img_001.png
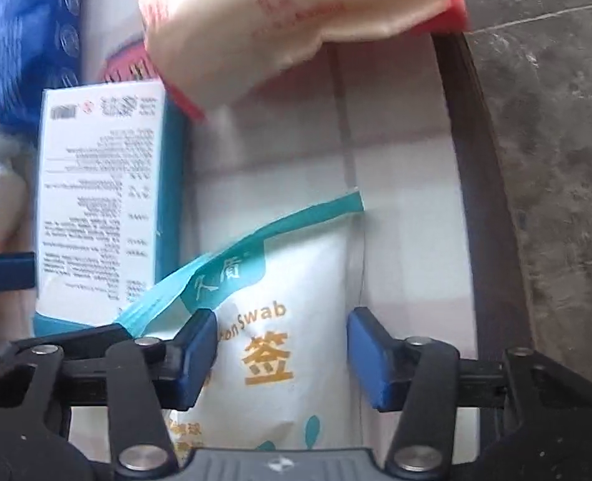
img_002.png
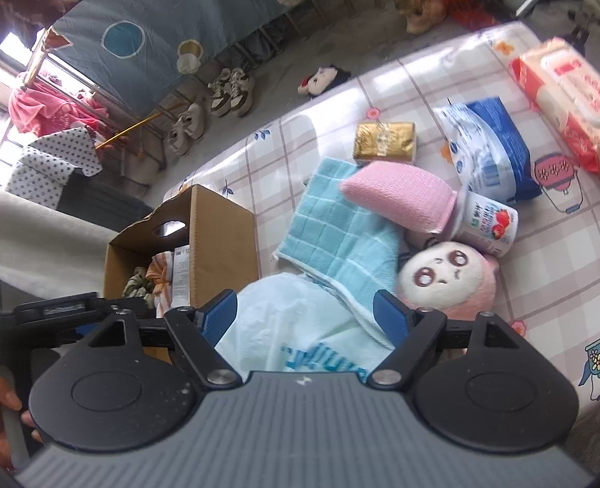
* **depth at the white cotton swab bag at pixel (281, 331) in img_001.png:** 0.13 m.
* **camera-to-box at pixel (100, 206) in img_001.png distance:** 0.19 m.
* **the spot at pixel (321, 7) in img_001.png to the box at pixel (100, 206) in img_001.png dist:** 0.12 m.
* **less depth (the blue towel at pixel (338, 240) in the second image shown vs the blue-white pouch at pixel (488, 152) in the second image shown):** The blue-white pouch.
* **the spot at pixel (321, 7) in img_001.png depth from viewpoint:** 0.13 m.
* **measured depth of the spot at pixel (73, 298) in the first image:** 0.20 m.
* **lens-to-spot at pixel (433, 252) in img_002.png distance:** 0.23 m.
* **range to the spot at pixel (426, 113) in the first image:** 0.15 m.
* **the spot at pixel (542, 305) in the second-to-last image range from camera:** 0.57 m.
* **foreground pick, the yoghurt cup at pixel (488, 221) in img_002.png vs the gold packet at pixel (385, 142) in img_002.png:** The yoghurt cup.
